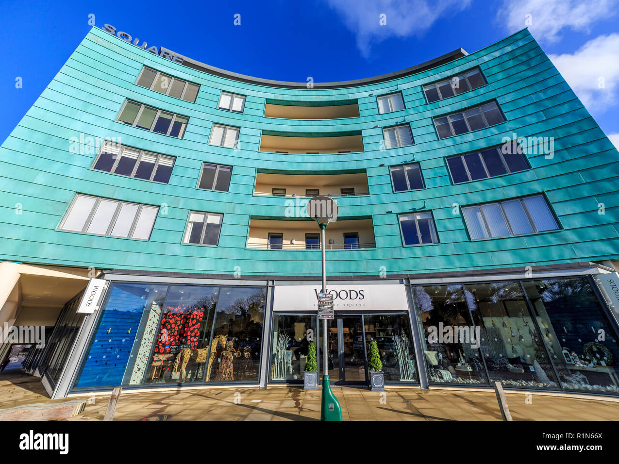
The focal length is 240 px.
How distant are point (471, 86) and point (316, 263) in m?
17.6

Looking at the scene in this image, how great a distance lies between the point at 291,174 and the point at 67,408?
15.4m

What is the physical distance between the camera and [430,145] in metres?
16.5

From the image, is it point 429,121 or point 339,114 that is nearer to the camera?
point 429,121

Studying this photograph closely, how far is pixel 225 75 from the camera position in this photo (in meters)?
20.3

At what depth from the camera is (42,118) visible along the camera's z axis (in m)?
13.5

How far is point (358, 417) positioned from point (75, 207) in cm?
1671

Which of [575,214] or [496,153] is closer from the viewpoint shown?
[575,214]

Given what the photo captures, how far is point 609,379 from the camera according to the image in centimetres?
980

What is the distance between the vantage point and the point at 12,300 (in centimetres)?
1243

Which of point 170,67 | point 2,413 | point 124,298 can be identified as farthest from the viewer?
point 170,67

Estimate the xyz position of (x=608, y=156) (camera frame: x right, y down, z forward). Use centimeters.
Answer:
(1581, -401, 1245)

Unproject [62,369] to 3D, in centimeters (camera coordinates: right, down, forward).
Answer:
(-1140, 634, 1097)

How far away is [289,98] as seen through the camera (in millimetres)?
19863

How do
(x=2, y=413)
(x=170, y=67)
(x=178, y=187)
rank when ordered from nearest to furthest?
1. (x=2, y=413)
2. (x=178, y=187)
3. (x=170, y=67)

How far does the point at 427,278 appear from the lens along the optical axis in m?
13.2

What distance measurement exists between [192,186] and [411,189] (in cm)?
1430

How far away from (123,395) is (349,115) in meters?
23.3

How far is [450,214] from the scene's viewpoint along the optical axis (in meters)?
14.4

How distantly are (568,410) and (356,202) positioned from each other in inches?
507

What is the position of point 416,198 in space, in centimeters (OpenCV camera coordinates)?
(696, -214, 1534)

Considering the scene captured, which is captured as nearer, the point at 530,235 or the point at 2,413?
the point at 2,413

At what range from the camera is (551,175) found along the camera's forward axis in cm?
1333
